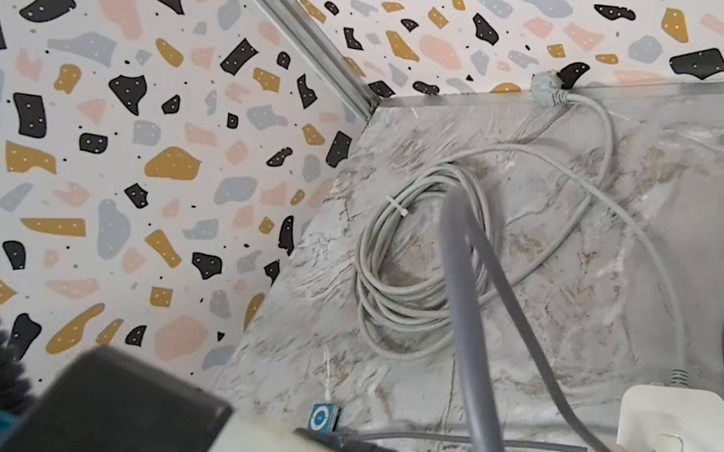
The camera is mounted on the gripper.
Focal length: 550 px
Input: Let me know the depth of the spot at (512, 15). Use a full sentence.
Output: The spot at (512, 15) lies at roughly 606 mm from the camera.
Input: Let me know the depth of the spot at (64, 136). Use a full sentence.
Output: The spot at (64, 136) lies at roughly 711 mm from the camera.
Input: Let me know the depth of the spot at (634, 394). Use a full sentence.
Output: The spot at (634, 394) lies at roughly 360 mm from the camera.
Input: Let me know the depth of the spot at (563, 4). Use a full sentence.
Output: The spot at (563, 4) lies at roughly 553 mm from the camera.
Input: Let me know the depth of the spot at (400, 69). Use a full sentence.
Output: The spot at (400, 69) lies at roughly 809 mm from the camera.
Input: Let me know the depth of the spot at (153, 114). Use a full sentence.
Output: The spot at (153, 114) lies at roughly 760 mm from the camera.
